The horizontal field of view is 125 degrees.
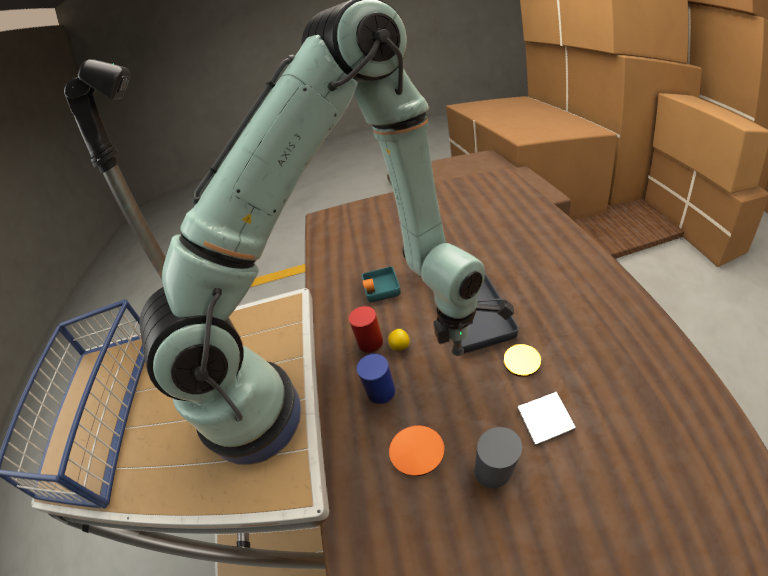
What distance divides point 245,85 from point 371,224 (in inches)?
178.99

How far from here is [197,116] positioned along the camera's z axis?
4374 mm

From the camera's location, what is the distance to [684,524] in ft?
1.131

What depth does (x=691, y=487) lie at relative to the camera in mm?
387

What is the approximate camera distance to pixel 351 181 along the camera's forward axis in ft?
11.731

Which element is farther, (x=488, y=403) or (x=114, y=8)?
(x=114, y=8)

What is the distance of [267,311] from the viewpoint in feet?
2.288

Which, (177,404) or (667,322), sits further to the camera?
(667,322)

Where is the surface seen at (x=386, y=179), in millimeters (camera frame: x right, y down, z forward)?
(25, -1099, 3452)

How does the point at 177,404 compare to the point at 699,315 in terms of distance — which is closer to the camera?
the point at 177,404

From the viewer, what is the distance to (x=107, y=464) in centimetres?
42.8

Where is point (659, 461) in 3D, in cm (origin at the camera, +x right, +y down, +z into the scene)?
(50.4, 31.7, 44.9)

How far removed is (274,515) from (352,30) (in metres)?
0.585

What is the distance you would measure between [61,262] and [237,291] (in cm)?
469.1

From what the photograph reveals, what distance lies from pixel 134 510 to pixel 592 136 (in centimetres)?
269.3

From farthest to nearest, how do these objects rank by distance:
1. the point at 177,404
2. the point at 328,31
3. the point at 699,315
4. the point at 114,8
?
the point at 114,8
the point at 699,315
the point at 177,404
the point at 328,31

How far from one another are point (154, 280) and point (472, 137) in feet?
10.194

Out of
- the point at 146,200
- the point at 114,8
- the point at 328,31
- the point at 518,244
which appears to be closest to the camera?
the point at 328,31

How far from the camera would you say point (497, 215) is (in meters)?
1.130

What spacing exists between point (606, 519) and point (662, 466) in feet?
0.502

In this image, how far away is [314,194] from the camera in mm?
3501

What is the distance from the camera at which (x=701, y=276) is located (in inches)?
66.74

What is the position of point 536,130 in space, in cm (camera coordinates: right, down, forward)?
(102.0, -105.4, 204.3)
